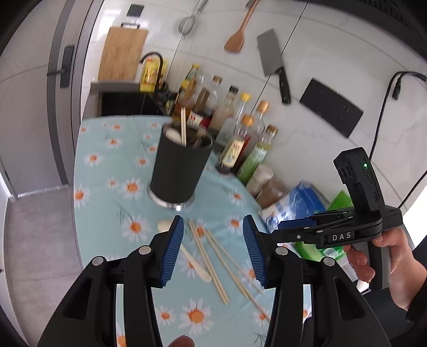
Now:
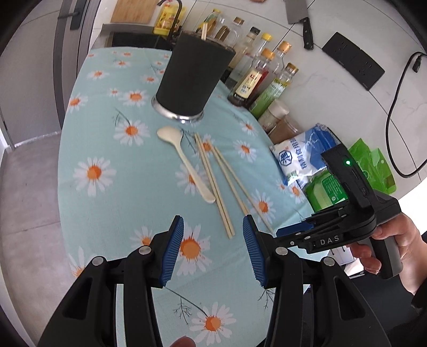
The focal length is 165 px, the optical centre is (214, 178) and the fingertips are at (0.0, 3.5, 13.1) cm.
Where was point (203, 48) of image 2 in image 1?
[184, 151]
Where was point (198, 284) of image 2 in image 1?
[205, 339]
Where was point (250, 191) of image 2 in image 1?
[240, 263]
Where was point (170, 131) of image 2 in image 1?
[167, 223]
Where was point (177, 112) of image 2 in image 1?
[171, 201]
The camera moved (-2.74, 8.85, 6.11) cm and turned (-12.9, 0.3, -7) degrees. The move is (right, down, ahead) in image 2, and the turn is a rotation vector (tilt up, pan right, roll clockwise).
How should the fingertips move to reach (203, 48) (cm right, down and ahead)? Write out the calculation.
Same point in image 1: (184, 151)
Lens distortion: too large to triangulate
Depth ≈ 19.3 cm
Right of the camera ≈ -1.7 cm
Down from the camera ≈ -19.7 cm
From the fingertips = (right, down, depth) - fingertips = (-1.7, -19.7, 19.3) - (0.0, 3.5, 13.1) = (-1.7, -23.2, 6.2) cm
Would the fingertips close on that exact spot? no
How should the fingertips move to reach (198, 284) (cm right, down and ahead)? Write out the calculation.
Same point in image 1: (205, 339)
Lens distortion: too large to triangulate
Depth ≈ 16.7 cm
Right of the camera ≈ -2.0 cm
Down from the camera ≈ 12.7 cm
From the fingertips = (right, down, depth) - fingertips = (-2.0, 12.7, 16.7) - (0.0, 3.5, 13.1) = (-2.0, 9.2, 3.6) cm
Would the fingertips close on that exact spot? no
